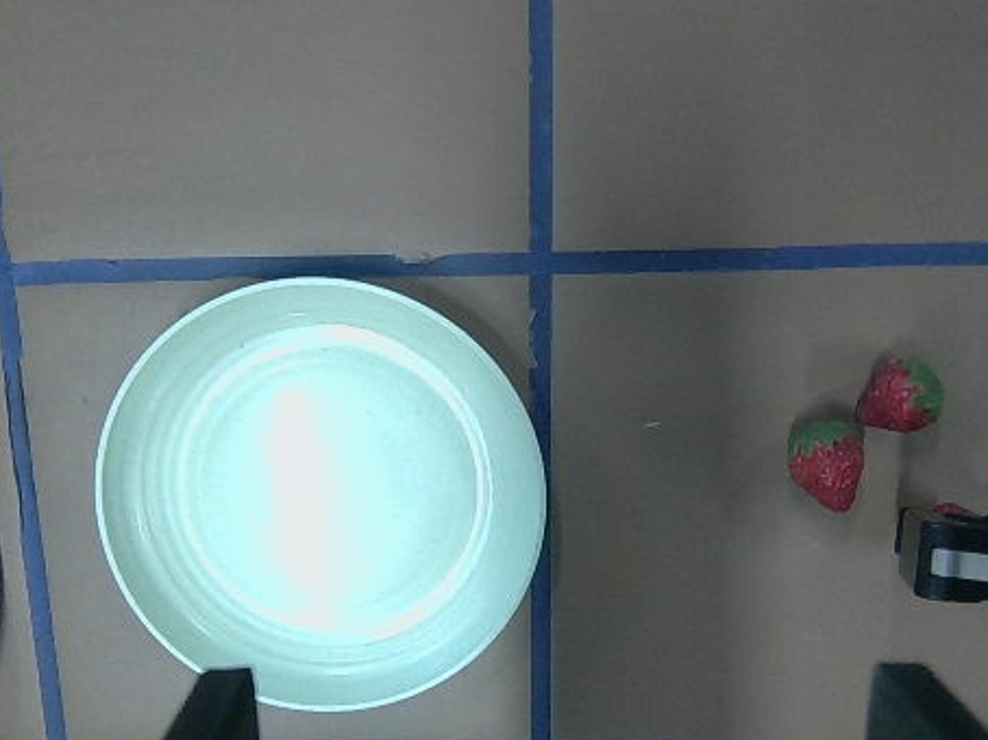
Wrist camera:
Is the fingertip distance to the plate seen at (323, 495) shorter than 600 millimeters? Yes
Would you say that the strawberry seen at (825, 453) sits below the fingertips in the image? No
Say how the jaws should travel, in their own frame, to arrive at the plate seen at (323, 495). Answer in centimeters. 9.4 centimeters to the left / 4.6 centimeters down / 30.3 centimeters forward
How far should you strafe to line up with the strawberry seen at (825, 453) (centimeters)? 12.8 centimeters to the right
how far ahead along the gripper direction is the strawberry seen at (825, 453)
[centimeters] 28.5 centimeters
